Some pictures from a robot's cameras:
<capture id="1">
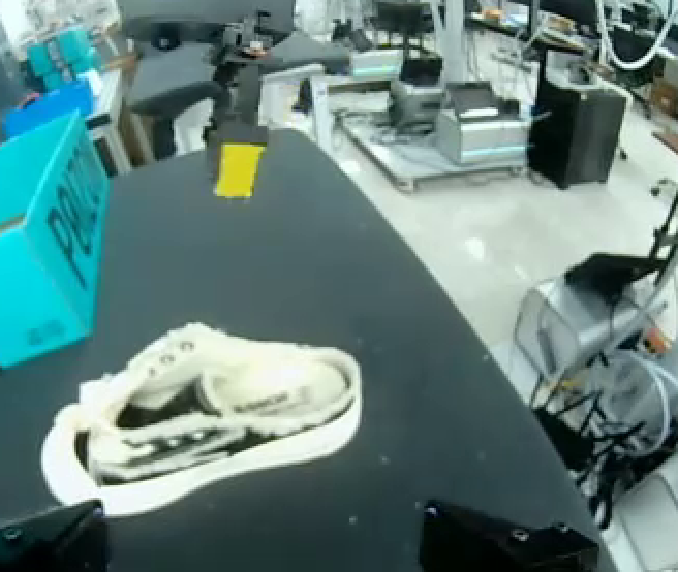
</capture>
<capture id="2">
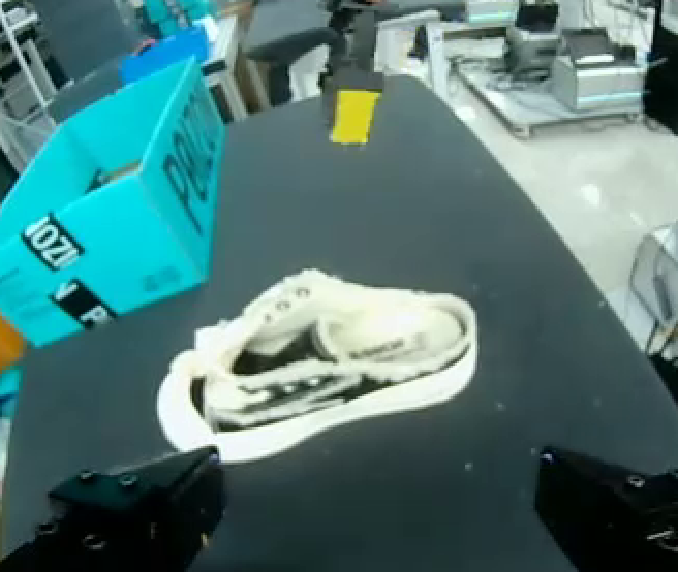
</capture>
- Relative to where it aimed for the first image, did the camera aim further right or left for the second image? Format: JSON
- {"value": "left"}
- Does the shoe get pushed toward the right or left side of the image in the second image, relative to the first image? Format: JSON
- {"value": "right"}
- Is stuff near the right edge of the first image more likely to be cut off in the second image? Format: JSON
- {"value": "yes"}
